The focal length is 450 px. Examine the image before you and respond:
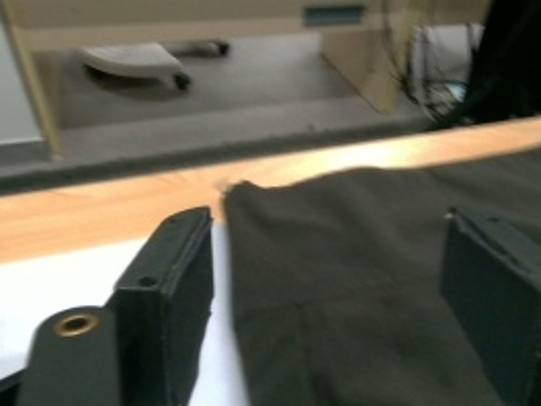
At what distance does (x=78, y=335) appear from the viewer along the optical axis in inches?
2.51

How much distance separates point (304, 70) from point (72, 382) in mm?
1961

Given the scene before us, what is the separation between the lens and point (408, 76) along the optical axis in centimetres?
168.6

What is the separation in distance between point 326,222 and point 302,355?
105mm

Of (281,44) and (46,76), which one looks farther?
(281,44)

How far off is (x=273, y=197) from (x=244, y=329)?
111 mm

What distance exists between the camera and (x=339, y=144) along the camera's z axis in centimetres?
153.2

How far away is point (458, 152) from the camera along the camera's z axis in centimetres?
46.6

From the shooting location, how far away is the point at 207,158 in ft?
4.631

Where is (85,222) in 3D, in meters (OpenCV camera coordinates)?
(-0.148, 0.016, 0.358)

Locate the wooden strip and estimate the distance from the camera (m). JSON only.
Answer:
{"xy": [1, 222], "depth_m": 0.352}

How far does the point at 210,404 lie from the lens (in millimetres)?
236

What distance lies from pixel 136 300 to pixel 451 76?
208.5 centimetres

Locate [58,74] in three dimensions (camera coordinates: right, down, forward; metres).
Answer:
(-0.819, -0.494, 1.745)

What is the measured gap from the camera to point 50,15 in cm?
115.5

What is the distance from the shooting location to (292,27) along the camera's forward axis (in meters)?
1.385

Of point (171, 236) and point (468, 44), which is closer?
point (171, 236)

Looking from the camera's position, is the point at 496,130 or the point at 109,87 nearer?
the point at 496,130
